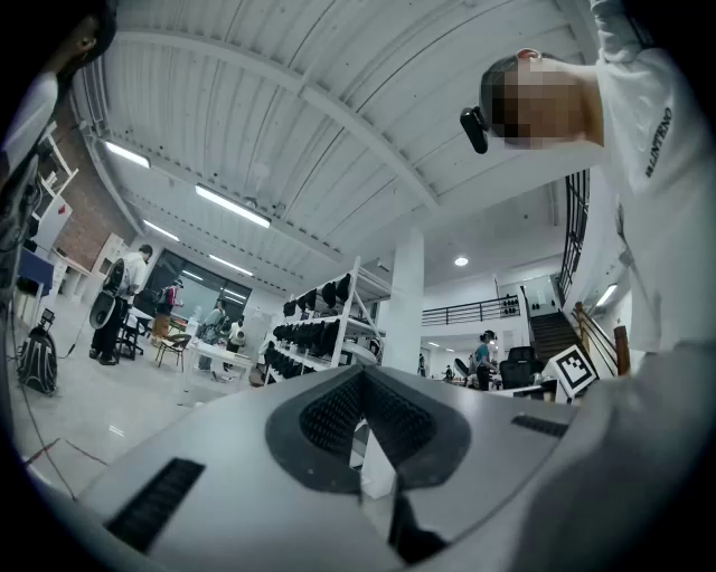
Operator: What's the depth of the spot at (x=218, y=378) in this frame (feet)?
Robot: 8.4 feet or so.
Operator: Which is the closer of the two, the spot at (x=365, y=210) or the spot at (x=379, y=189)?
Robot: That would be the spot at (x=379, y=189).
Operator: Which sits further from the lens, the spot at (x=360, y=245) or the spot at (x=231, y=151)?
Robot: The spot at (x=360, y=245) is the more distant one.
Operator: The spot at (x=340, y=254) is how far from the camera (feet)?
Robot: I'd say 10.5 feet.
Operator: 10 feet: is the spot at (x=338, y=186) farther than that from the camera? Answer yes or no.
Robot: no
